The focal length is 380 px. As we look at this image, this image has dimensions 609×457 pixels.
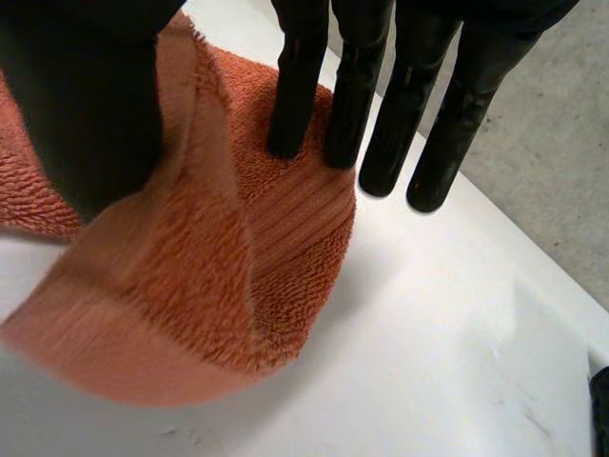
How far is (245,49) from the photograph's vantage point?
35.7 cm

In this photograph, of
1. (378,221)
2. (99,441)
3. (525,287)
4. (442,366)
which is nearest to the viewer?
(99,441)

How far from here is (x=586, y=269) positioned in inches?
19.53

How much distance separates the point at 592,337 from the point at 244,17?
20.10 inches

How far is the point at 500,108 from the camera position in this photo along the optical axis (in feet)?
1.71

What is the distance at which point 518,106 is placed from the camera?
0.51 metres

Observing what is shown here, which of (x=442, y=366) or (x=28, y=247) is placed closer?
(x=28, y=247)

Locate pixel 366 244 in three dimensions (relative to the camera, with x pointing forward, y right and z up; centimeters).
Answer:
(22.9, 4.0, -1.2)

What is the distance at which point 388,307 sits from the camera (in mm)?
196

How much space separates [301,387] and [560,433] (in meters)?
0.17

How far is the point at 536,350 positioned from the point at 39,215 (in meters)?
0.30

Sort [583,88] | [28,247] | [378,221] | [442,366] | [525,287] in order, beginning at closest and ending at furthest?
[28,247] → [442,366] → [378,221] → [525,287] → [583,88]

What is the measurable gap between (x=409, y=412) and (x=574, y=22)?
1.760 ft

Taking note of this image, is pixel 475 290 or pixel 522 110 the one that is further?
pixel 522 110

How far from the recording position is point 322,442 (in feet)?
0.40

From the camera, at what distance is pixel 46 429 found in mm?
86

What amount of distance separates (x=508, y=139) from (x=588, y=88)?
103 millimetres

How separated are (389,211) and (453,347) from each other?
112mm

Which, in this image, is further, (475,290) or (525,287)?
(525,287)

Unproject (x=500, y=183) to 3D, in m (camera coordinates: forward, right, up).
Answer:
(0.537, 0.288, 0.061)

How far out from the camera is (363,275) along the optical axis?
20.2 cm

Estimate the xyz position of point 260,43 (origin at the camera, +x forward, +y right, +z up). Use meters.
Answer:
(0.401, -0.044, 0.196)

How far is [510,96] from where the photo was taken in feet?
1.68
